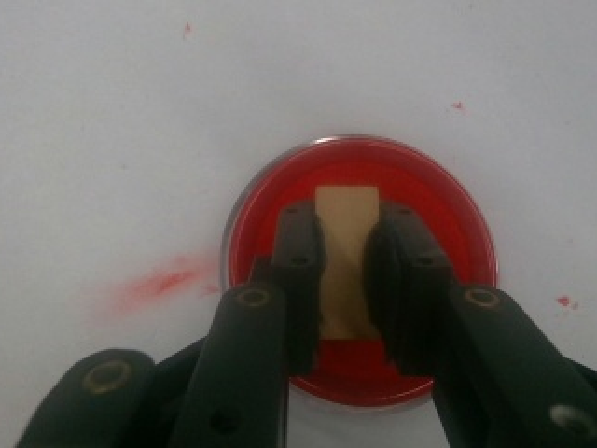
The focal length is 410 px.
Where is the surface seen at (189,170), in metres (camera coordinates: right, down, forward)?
(-0.035, -0.017, 0.133)

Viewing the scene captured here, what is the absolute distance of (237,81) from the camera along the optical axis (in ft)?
0.466

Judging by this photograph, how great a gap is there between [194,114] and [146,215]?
38 mm

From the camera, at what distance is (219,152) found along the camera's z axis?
13.5 centimetres

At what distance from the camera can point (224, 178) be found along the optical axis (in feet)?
0.436

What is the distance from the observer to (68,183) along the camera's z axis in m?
0.129

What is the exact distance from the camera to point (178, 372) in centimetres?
6.7

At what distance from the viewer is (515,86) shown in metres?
0.148

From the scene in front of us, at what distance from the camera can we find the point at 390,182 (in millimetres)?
124

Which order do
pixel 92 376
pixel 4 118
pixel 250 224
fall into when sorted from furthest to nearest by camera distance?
pixel 4 118, pixel 250 224, pixel 92 376

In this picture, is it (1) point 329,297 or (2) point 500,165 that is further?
(2) point 500,165

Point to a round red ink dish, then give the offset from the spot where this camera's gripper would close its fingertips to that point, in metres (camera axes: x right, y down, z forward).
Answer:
[448,200], offset (0.033, -0.013, 0.009)

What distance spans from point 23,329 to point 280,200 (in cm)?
8.3

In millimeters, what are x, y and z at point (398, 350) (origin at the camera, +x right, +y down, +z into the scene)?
(20, 25, 80)

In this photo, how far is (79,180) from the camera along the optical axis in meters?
0.130

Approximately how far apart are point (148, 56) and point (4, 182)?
0.061m

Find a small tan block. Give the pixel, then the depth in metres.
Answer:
(346, 211), 0.096 metres

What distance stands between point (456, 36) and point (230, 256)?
120mm

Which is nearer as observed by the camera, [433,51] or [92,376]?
[92,376]
